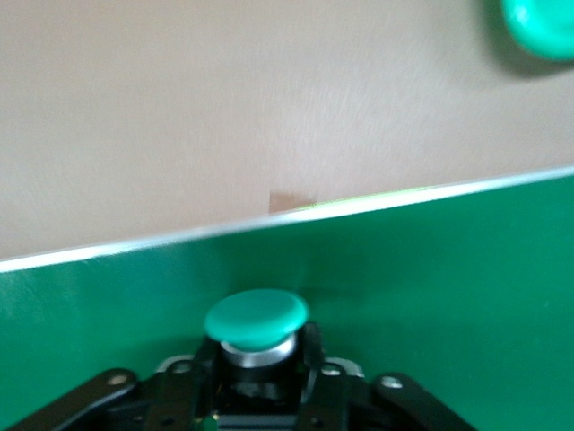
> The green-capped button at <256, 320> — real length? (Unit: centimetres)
Approximately 4.0 centimetres.
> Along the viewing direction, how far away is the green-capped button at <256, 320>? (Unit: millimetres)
Approximately 129 millimetres.
